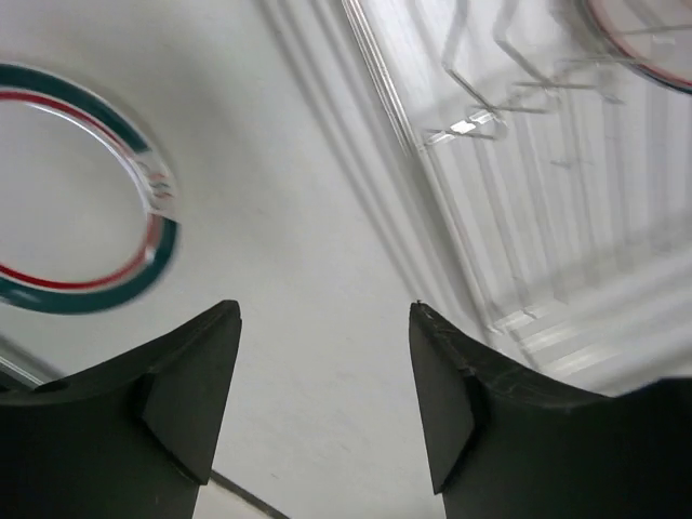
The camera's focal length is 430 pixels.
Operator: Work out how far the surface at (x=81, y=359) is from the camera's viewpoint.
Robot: Approximately 37.1 cm.
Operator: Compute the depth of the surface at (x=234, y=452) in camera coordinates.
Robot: Approximately 46.9 cm.
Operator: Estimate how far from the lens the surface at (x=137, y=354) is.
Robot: Approximately 9.6 cm.
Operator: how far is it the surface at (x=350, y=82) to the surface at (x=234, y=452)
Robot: Approximately 40.0 cm.
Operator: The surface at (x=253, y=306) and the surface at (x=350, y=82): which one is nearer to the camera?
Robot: The surface at (x=350, y=82).
